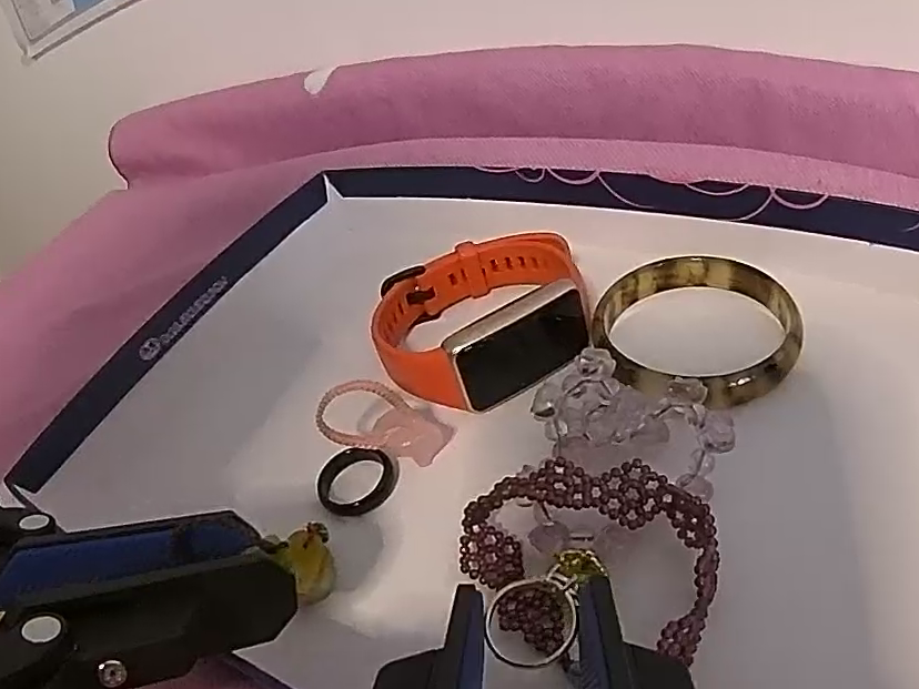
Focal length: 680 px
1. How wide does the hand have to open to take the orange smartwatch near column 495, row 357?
2.4 in, roughly.
